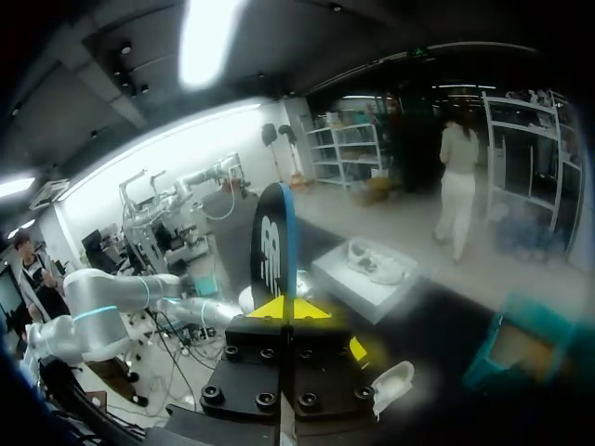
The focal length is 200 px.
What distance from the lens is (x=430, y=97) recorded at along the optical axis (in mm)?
2511

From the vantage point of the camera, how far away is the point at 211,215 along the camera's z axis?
2.441m

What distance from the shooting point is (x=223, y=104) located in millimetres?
3733

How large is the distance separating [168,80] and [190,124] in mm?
1247

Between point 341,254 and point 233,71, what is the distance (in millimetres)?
4347

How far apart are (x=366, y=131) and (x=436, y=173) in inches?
72.11

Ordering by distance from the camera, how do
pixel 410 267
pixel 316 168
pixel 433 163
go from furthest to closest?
pixel 316 168
pixel 433 163
pixel 410 267

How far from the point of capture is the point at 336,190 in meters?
4.519

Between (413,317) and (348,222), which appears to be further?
(348,222)

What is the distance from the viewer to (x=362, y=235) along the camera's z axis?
2.539 metres

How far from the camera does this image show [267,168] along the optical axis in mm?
4618

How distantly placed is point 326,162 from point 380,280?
4286mm

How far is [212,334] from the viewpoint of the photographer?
1.560 m

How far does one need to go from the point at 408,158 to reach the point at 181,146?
4802 millimetres

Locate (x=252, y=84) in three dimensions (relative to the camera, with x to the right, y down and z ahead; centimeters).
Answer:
(-95.8, -347.1, 385.6)

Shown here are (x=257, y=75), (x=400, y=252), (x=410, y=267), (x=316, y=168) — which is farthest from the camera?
(x=316, y=168)

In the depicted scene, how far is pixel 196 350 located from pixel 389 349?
5.561 feet

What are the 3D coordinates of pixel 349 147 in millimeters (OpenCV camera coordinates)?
(1203, -1625, 3750)

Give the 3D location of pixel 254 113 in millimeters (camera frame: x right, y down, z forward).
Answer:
(-894, -2682, 4134)

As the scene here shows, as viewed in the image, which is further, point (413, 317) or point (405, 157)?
point (405, 157)

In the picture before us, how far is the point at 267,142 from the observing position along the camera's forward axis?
433.7 centimetres

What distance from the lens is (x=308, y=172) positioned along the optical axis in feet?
16.796

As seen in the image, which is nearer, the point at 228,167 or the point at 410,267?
the point at 410,267
